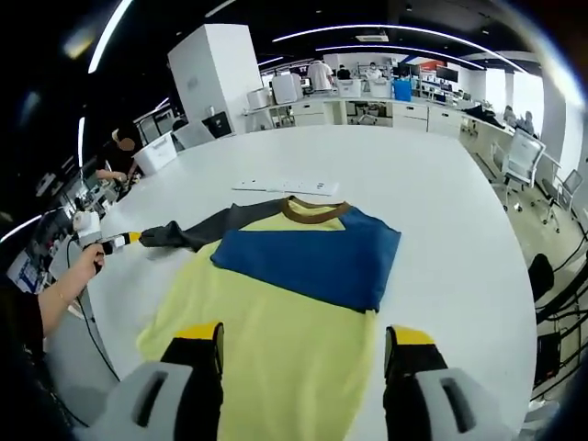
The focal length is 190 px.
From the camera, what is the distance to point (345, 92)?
5.455ft

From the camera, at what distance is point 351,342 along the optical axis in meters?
0.199

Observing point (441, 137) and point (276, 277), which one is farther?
point (441, 137)

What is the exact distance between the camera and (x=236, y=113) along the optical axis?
7.456ft

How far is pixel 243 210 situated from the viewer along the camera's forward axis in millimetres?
424

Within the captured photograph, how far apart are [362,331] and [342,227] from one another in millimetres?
179

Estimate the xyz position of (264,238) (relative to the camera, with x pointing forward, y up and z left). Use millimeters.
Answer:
(347, -4, 68)

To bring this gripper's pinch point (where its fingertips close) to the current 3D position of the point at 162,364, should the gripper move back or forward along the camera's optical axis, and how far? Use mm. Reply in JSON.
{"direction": "back", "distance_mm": 76}

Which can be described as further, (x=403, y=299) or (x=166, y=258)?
(x=166, y=258)

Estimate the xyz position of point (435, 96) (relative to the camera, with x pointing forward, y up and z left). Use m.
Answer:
(3.243, 3.766, -3.621)

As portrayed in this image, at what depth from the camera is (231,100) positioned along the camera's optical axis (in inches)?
83.23

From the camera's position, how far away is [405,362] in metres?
0.061

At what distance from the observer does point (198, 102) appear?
2.108 metres

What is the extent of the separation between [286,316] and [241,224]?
0.226 metres

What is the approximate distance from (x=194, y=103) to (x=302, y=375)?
3.393 meters

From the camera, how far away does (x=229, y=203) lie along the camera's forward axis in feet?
1.539

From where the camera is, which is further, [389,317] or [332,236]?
[332,236]

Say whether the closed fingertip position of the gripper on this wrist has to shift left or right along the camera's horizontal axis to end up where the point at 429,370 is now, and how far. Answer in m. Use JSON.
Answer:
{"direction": "right", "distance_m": 0.040}

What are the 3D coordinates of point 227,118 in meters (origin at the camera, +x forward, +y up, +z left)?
(2.197, 1.635, 1.040)

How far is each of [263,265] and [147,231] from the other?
326 millimetres

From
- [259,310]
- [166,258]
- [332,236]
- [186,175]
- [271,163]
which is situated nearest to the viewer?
[259,310]

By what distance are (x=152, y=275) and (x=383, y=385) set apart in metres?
0.477

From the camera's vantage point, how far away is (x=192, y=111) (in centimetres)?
224.1

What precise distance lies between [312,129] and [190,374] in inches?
38.35

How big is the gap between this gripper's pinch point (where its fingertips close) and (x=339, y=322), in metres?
0.111

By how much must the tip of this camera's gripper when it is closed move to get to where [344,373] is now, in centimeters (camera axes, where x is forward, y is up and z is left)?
(4.6, -9.9, -3.7)

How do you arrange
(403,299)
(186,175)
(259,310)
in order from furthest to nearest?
(186,175), (259,310), (403,299)
